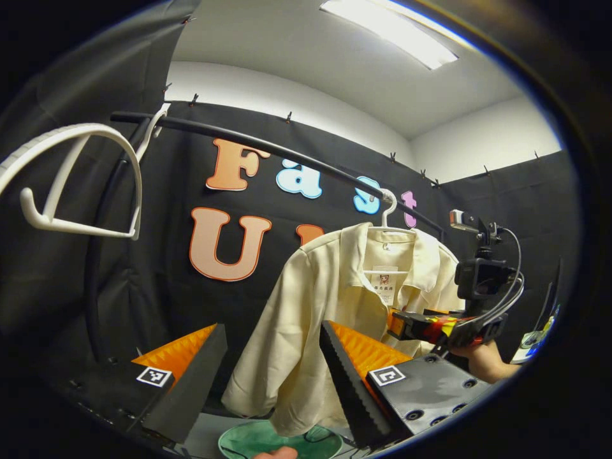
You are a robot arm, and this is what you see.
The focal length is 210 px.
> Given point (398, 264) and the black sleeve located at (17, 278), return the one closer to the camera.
I'd need a view that shows the black sleeve, and this one doesn't.
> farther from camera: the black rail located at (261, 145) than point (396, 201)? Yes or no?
no
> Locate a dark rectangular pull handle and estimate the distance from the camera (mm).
I can't answer that: there isn't a dark rectangular pull handle in the photo.
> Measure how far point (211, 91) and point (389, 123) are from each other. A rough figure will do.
About 2056mm apart.
